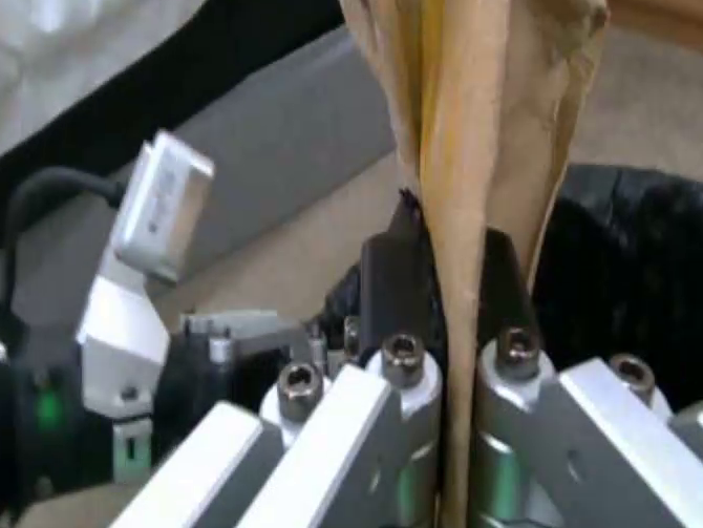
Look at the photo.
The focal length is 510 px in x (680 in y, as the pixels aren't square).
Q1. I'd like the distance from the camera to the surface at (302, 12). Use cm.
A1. 73.2 centimeters.

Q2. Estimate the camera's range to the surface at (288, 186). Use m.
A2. 0.806 meters.

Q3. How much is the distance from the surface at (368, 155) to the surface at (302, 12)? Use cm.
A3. 21.3 centimeters.

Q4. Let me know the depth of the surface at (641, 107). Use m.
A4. 0.826 meters.

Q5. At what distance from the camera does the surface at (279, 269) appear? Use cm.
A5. 77.7 centimeters.

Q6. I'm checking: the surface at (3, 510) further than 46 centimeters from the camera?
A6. No.

